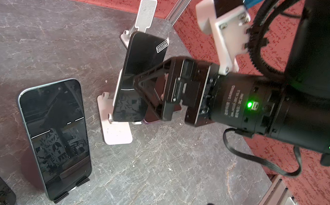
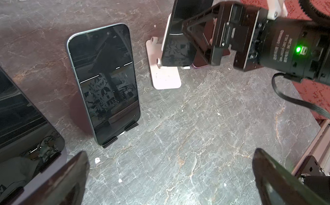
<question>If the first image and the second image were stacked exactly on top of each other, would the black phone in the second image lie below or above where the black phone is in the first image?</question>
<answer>above</answer>
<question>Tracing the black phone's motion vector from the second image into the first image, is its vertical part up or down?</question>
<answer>down</answer>
